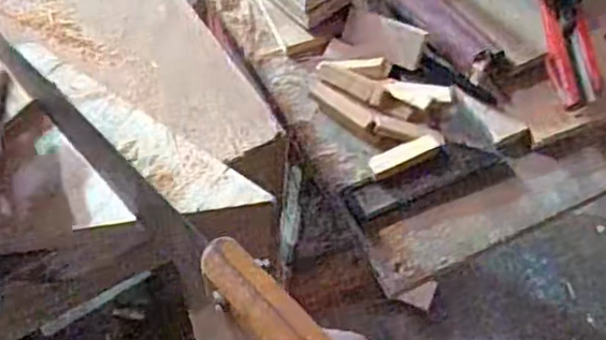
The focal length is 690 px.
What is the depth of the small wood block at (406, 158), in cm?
47.5
